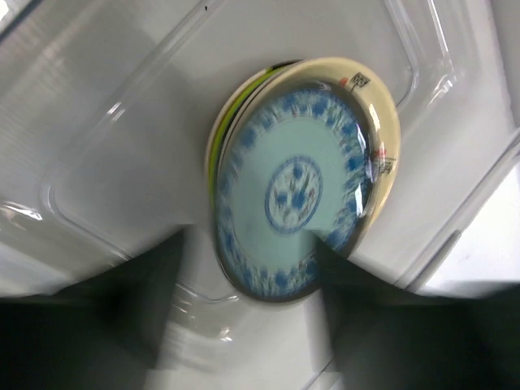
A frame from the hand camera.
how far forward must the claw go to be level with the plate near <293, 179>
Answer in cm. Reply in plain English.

6.3 cm.

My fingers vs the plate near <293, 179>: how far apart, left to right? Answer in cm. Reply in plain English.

Roughly 2.8 cm to the right for the plate near <293, 179>.

